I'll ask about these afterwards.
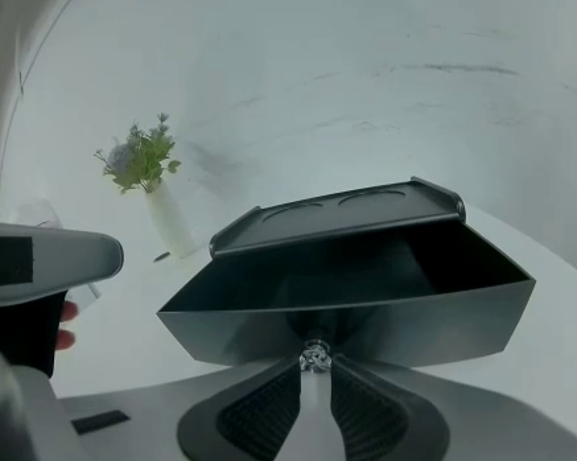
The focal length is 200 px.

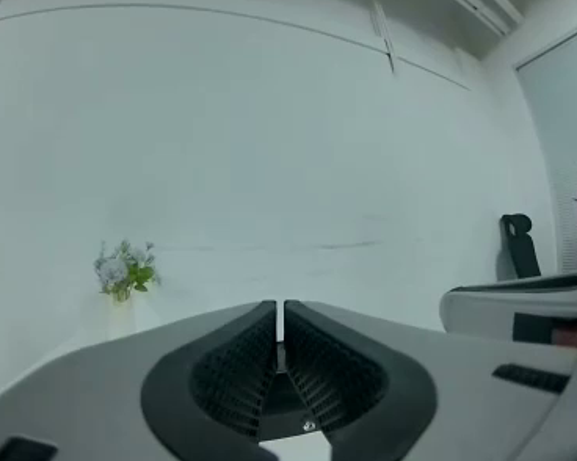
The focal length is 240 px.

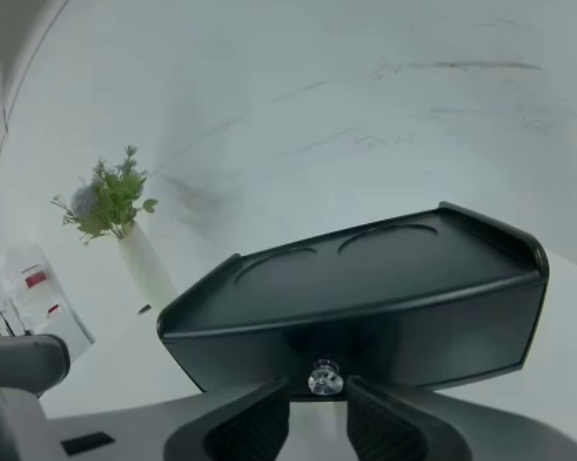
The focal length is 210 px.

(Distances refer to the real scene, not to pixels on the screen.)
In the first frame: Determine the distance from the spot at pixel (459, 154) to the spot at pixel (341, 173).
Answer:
11.2 in.
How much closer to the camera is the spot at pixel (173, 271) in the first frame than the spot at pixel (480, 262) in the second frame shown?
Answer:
30.1 in.
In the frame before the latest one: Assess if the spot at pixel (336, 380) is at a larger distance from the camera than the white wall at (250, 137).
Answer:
Nope.
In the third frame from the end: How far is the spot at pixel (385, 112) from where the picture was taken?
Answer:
14.7 in.
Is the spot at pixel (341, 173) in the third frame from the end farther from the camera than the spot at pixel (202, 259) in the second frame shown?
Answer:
Nope.
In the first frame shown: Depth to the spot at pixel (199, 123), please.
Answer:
18.5 in.
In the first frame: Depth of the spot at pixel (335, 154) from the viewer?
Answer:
16.9 in.
